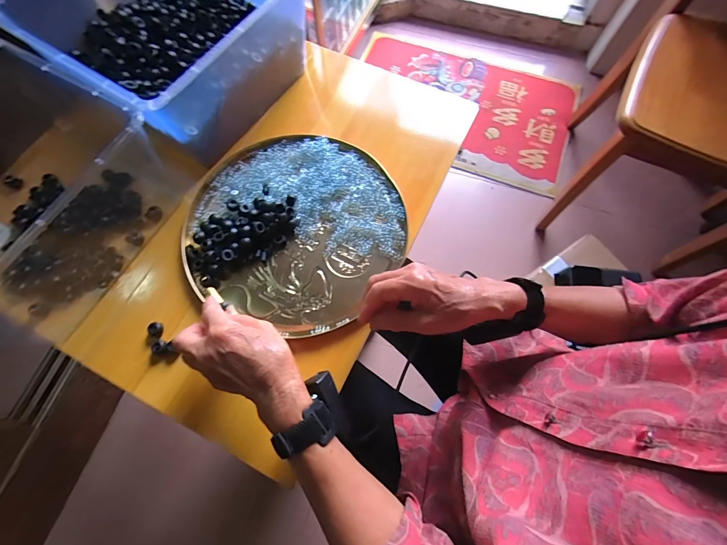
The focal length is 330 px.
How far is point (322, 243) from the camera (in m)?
0.438
